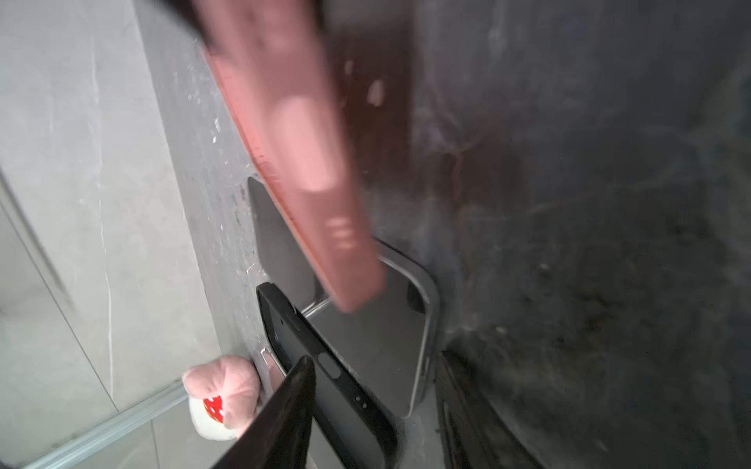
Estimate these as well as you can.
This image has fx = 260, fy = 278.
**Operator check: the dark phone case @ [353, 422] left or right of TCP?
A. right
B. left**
B

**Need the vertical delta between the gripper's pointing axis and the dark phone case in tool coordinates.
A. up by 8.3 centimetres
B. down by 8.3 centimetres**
B

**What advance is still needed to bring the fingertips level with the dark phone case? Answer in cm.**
2.8 centimetres

